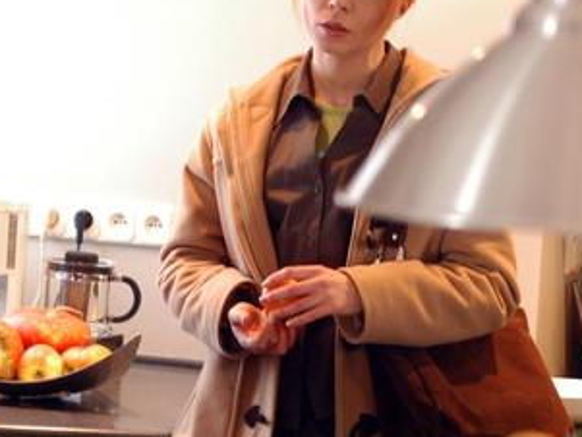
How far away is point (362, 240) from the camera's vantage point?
9.68 ft

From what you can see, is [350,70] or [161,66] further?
[161,66]

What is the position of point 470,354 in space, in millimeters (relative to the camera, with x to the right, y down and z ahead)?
(264, 200, 2981)

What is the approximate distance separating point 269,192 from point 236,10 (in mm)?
872

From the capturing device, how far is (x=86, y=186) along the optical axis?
389 centimetres

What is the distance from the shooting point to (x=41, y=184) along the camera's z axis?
390 centimetres

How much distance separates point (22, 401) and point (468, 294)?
0.84 metres

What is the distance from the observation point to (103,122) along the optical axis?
3.87 meters

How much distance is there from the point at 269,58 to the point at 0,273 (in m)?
0.65

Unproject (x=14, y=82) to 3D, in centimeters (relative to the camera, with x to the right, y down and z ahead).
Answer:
(-54, -26, 391)

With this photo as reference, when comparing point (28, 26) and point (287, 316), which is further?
point (28, 26)

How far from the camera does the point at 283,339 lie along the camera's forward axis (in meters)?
2.87

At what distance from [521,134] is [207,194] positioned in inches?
72.8

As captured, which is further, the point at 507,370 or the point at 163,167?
the point at 163,167

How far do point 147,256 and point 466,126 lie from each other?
2.60 metres

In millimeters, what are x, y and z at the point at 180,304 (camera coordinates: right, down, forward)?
(-164, 128, 3012)

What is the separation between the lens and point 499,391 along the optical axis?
9.67ft

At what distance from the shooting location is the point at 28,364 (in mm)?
3308

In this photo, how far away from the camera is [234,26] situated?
3.81 metres

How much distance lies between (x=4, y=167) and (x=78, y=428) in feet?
2.97

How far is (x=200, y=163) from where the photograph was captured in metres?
3.11
